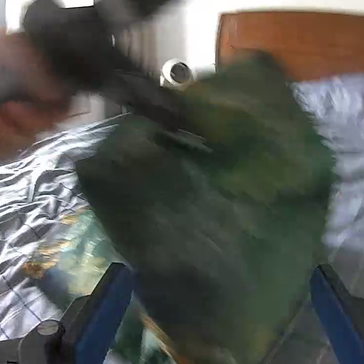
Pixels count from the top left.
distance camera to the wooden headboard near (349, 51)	1.45 m
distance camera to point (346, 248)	0.42 m
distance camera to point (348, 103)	1.23 m
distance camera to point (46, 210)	0.59 m
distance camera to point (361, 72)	1.44 m
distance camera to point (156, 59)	2.49 m
